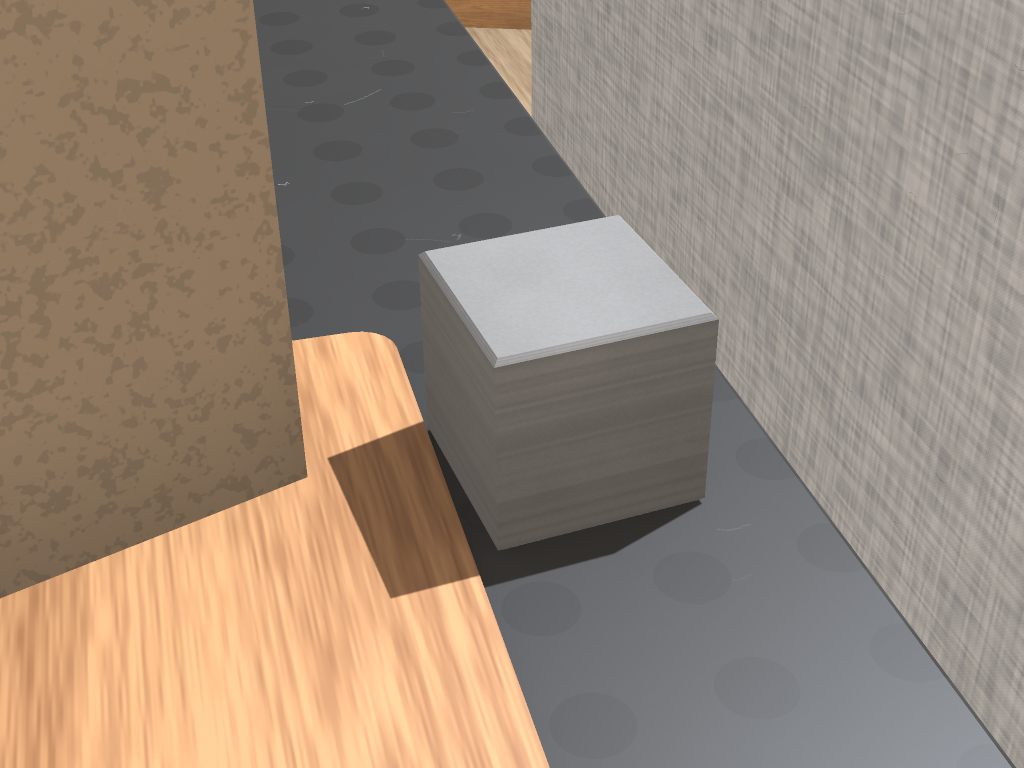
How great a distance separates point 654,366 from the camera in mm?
268

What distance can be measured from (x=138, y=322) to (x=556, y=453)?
3.15 inches

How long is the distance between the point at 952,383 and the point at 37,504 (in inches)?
20.08

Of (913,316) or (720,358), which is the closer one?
(913,316)

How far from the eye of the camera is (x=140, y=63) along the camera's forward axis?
9.20 inches

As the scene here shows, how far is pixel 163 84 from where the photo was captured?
238 mm

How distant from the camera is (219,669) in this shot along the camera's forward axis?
0.251m

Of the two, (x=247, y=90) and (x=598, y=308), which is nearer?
(x=247, y=90)

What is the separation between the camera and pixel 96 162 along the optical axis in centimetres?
23.7

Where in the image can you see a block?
[566,377]

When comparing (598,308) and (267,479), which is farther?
(267,479)

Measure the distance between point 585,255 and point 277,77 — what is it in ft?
0.756

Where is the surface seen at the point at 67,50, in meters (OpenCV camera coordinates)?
(-0.070, -0.052, 0.226)

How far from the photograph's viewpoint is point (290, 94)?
470mm

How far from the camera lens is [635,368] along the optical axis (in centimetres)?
26.7

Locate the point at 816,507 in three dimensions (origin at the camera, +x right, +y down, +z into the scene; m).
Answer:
(0.061, 0.025, 0.290)

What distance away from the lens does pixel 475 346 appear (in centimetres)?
26.4

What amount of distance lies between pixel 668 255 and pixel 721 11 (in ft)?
0.682
